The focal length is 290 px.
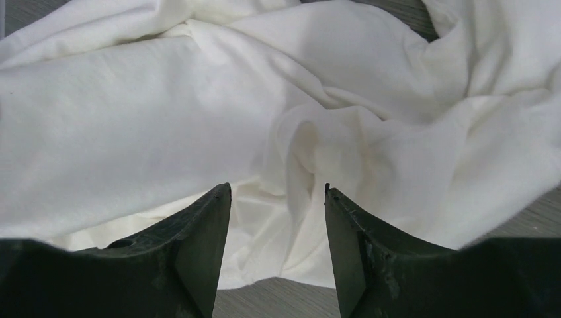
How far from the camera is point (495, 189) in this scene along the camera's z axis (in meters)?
0.148

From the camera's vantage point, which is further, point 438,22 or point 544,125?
point 438,22

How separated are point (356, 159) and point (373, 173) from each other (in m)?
0.012

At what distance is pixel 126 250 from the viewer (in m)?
0.063

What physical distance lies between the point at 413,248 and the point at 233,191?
0.515ft

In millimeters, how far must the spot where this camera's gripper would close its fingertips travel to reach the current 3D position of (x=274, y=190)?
53

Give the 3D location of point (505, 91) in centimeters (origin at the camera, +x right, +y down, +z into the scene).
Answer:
(12.3, -3.8, 15.6)

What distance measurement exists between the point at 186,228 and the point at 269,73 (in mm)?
122

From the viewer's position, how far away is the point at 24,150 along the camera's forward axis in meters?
0.167

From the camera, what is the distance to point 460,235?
15.8 centimetres

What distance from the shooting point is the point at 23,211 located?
16.6 centimetres

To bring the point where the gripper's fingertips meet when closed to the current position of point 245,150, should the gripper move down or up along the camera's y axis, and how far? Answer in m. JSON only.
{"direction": "up", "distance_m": 0.023}

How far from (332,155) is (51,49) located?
177 mm

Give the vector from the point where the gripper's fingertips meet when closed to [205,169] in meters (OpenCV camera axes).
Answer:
(-0.047, -0.011, 0.039)

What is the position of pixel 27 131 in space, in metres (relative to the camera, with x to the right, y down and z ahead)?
(-0.149, -0.017, 0.166)

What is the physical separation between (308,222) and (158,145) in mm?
114

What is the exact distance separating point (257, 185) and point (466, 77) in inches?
5.71

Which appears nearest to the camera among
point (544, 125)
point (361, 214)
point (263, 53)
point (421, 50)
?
point (361, 214)

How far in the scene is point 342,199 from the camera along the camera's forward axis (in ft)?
0.385

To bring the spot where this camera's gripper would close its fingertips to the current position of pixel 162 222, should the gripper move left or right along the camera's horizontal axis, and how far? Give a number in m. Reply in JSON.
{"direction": "left", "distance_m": 0.036}

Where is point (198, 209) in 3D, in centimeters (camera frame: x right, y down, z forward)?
(-3.1, 1.8, 10.5)

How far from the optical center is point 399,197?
0.154m

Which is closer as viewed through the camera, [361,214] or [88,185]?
[361,214]

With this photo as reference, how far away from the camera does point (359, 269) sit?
0.265 ft

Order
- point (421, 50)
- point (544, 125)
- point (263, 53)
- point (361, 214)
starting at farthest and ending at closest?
point (263, 53) > point (421, 50) > point (544, 125) > point (361, 214)

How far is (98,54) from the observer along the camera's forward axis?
0.175m
